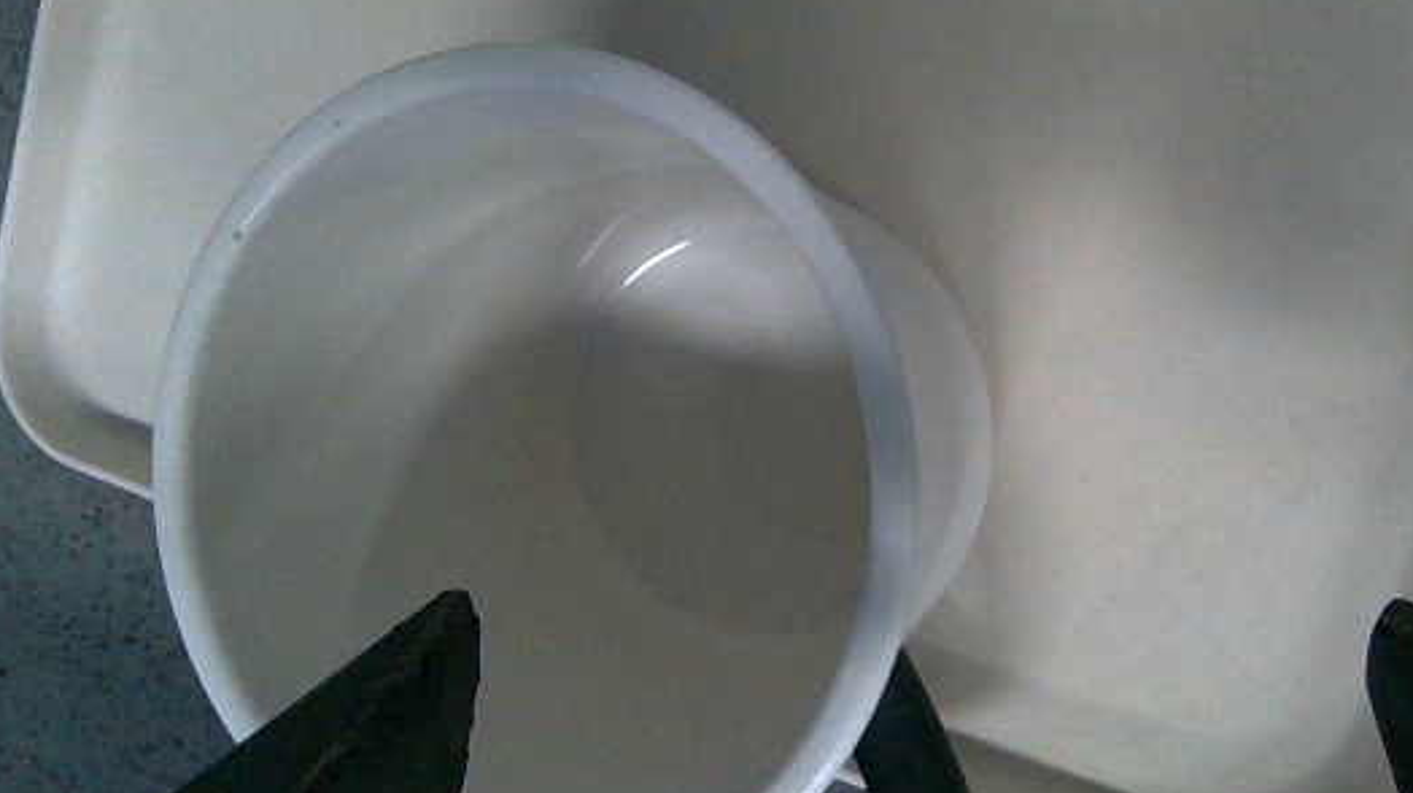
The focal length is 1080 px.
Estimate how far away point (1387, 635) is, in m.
0.10
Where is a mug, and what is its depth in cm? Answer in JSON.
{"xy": [527, 335], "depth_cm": 18.8}
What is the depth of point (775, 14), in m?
0.19
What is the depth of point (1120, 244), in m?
0.18
